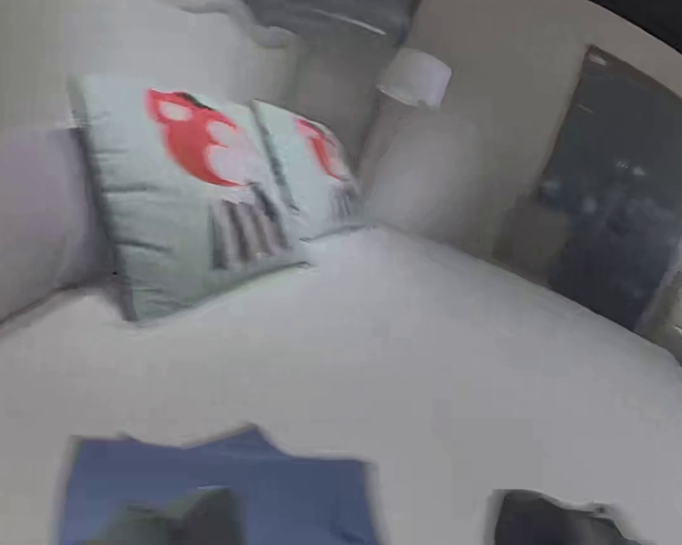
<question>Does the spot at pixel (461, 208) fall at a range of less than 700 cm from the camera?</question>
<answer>yep</answer>
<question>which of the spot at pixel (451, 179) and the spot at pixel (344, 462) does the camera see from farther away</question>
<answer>The spot at pixel (451, 179) is the farther one.</answer>
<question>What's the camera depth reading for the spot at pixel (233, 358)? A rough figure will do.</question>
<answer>That's 41 cm.</answer>
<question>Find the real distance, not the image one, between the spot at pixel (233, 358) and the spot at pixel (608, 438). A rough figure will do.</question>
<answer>Straight line: 58 cm.</answer>
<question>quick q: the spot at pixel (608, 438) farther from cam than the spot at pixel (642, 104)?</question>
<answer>nope</answer>
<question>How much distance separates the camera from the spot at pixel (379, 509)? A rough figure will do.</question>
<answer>26 cm, roughly.</answer>
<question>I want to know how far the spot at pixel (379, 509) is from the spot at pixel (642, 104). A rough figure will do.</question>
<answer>They're about 337 cm apart.</answer>
